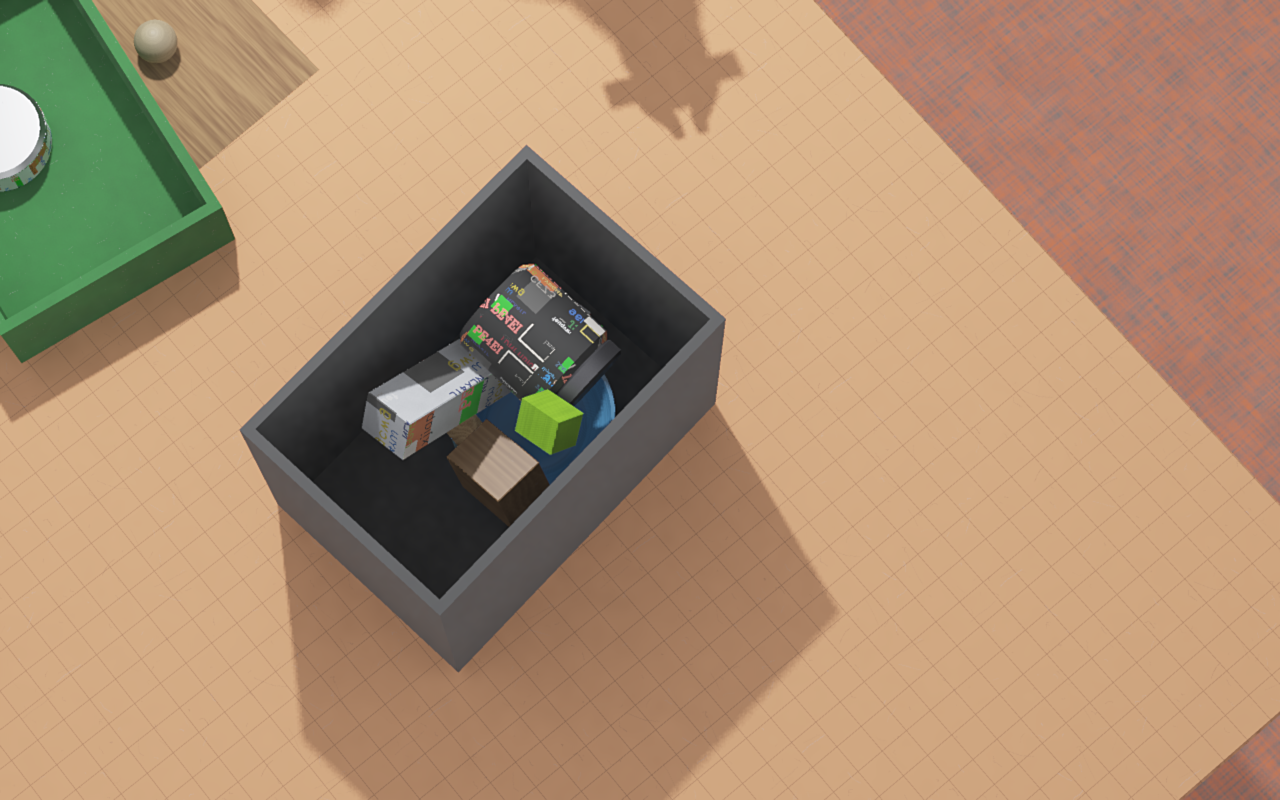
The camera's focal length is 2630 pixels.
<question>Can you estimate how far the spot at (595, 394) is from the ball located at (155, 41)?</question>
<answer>Roughly 0.5 m.</answer>
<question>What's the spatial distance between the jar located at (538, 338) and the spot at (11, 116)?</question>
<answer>Roughly 0.5 m.</answer>
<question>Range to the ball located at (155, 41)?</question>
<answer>Roughly 2.2 m.</answer>
